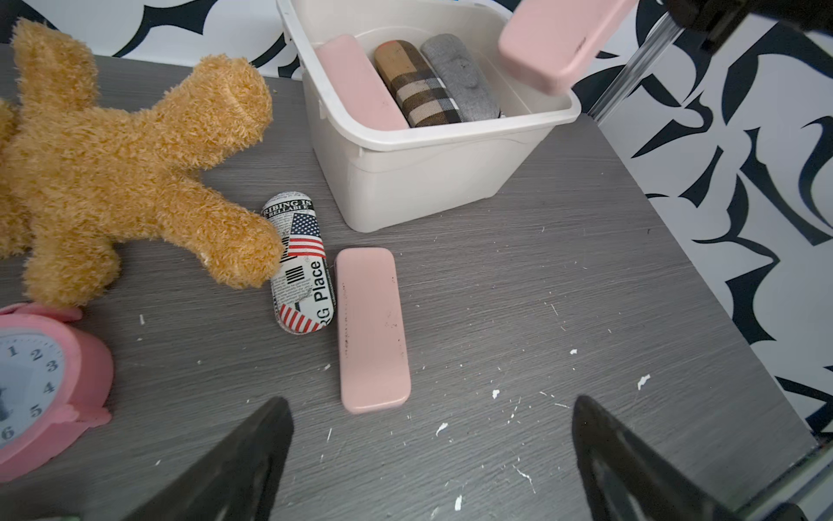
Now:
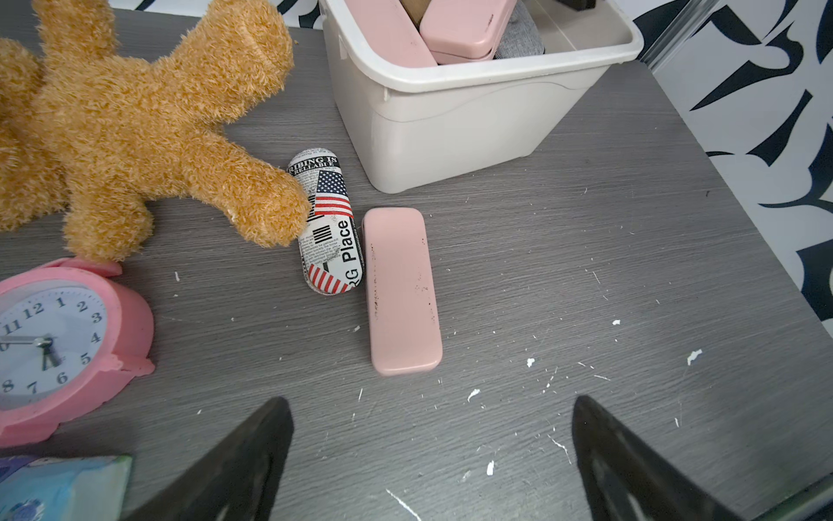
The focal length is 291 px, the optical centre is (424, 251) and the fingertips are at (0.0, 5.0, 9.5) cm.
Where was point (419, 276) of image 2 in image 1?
[389, 313]
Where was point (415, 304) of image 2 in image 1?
[385, 340]
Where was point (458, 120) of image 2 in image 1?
[426, 170]
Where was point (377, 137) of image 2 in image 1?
[352, 184]
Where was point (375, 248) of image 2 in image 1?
[346, 287]
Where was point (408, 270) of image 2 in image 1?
[378, 308]
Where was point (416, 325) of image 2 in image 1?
[386, 361]
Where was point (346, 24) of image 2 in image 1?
[325, 91]
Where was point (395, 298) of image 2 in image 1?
[365, 335]
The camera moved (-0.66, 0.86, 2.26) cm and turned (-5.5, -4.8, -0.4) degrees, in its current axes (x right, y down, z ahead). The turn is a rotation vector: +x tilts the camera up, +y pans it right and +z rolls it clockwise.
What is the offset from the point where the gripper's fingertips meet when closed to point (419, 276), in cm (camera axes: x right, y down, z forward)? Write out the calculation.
In image 1: (389, 313)
Lens distortion: small
Without the rotation = (389, 313) rotated by (5.5, 4.8, 0.4) degrees = (414, 284)
Shift in y = 284 − 276 = 8 px, too small to triangulate
Estimated depth ≈ 29.8 cm
Right of the camera ≈ -0.5 cm
Down from the camera ≈ 2.4 cm
Offset = (right, down, depth) − fingertips = (-0.5, 2.4, 29.8) − (0.0, 5.0, 9.5) = (-0.5, -2.6, 20.3) cm
Between the fingers? no
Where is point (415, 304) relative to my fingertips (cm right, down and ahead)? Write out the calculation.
In image 1: (385, 340)
Lens distortion: small
Without the rotation = (385, 340) rotated by (5.5, 4.8, 0.4) degrees = (410, 309)
Shift in x = 410 − 415 = -5 px, too small to triangulate
Estimated depth ≈ 28.6 cm
Right of the camera ≈ -0.8 cm
Down from the camera ≈ 4.9 cm
Offset = (right, down, depth) − fingertips = (-0.8, 4.9, 28.6) − (0.0, 5.0, 9.5) = (-0.8, -0.1, 19.1) cm
Between the fingers? no
